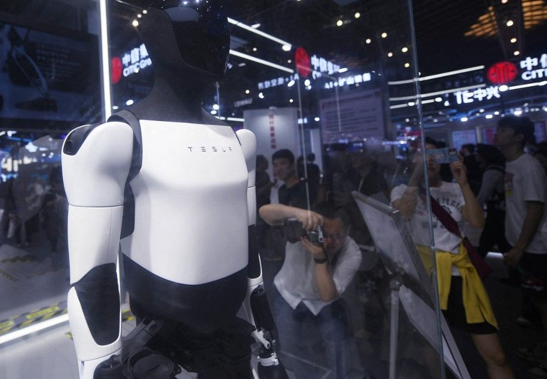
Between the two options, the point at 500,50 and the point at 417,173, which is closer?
the point at 417,173

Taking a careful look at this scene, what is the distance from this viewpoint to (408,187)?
1616 mm

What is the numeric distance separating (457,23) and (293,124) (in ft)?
9.07

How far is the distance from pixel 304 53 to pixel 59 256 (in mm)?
1937

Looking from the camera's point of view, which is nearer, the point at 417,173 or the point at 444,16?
the point at 417,173

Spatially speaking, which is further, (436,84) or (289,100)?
(436,84)

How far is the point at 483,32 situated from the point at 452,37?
0.99 feet

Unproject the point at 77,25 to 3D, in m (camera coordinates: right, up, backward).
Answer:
(-0.99, 0.82, -1.65)

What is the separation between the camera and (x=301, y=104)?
2183 mm

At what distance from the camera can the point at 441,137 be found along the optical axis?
4.59m

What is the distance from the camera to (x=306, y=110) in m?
2.16

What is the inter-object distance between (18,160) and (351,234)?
175 cm

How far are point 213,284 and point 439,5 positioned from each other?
378 centimetres

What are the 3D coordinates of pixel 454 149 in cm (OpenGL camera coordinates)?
(91, 20, -170)

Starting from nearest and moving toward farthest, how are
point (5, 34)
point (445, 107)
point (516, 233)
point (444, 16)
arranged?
point (5, 34)
point (516, 233)
point (444, 16)
point (445, 107)

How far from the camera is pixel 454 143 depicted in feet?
14.7

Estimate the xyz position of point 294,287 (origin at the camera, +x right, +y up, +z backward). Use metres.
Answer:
(0.11, -0.51, -1.74)

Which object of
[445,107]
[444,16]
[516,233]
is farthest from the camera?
[445,107]

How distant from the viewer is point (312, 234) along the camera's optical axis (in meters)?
1.51

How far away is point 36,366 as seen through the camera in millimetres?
1394

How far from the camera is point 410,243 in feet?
3.40

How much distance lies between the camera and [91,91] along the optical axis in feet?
5.53

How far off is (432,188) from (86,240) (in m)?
1.58
